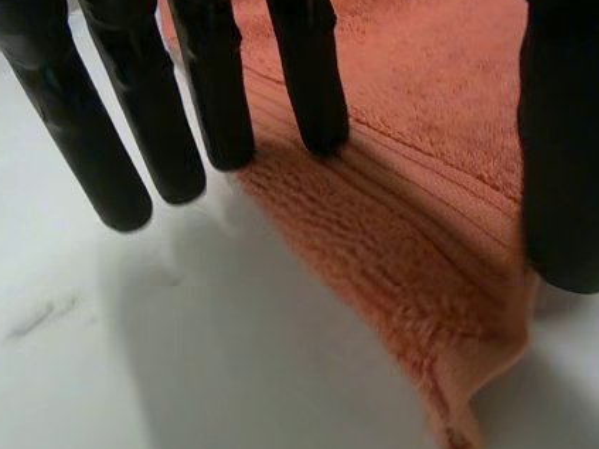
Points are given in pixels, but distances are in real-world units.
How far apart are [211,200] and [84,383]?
0.242ft

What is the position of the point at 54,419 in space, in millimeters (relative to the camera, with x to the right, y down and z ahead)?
(-64, 51, 140)

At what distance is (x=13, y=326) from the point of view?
18.1 cm

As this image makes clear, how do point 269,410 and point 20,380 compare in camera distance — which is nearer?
point 269,410

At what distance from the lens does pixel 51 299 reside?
7.22 inches

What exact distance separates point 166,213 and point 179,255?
0.092ft

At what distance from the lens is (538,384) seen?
0.10m

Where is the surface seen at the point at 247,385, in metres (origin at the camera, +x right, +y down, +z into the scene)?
(-0.012, 0.037, 0.125)

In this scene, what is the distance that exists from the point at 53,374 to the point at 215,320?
5.1cm

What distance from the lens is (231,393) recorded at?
125 mm

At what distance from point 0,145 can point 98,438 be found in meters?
0.27

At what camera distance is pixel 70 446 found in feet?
0.43

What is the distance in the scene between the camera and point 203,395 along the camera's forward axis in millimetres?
128

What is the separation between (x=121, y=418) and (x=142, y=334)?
0.03 meters

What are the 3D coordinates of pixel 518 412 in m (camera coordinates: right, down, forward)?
(0.041, 0.036, 0.102)

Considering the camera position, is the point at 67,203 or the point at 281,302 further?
the point at 67,203

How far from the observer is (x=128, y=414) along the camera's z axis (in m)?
0.13

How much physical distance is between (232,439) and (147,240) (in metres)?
0.09

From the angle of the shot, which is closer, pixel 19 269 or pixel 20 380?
pixel 20 380

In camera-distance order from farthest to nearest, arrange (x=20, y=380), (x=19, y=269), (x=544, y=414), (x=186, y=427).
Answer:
(x=19, y=269) > (x=20, y=380) > (x=186, y=427) > (x=544, y=414)

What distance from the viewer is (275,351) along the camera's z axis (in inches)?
5.10

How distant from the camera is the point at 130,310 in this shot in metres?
0.16

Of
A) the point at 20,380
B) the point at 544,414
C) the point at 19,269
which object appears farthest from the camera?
the point at 19,269
